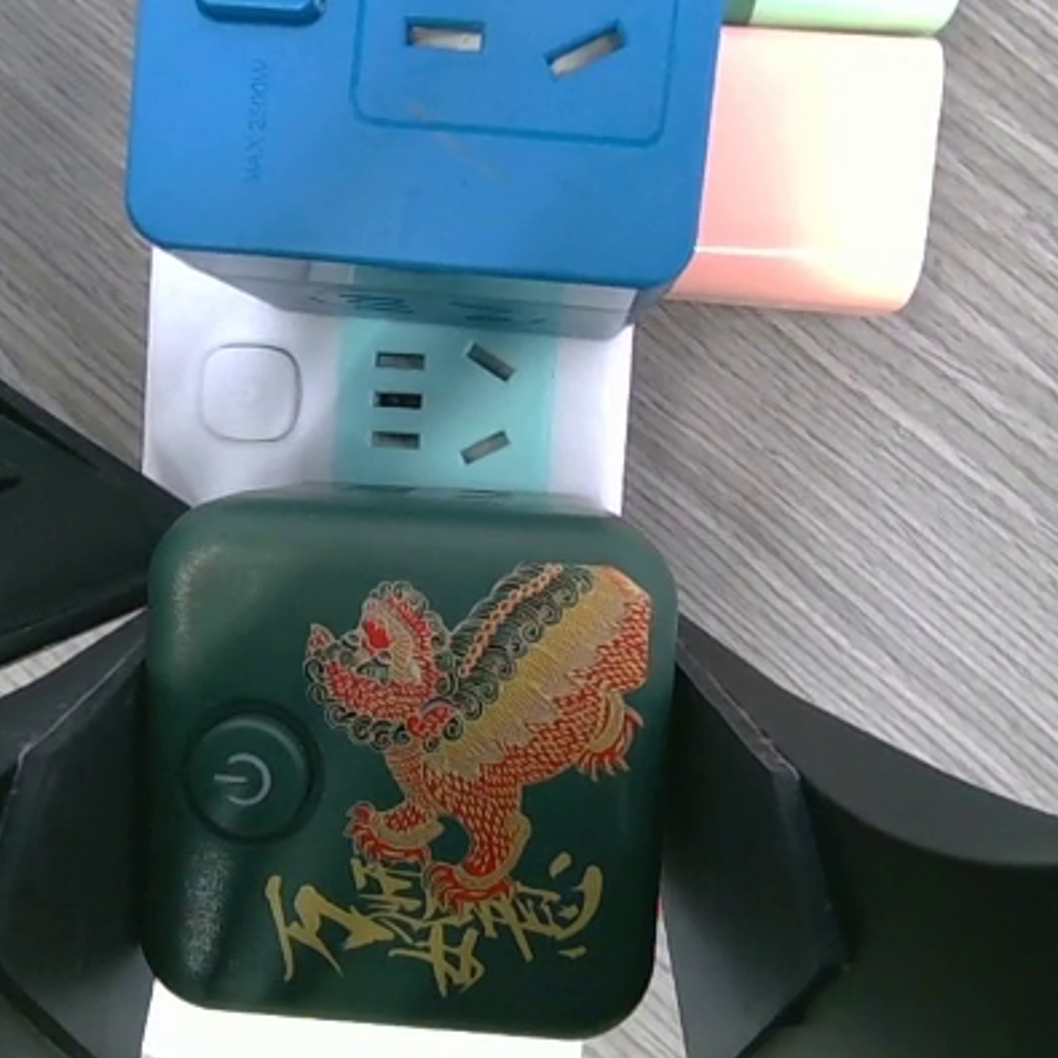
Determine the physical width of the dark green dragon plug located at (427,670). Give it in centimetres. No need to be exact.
5 cm
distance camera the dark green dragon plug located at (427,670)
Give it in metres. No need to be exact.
0.11 m
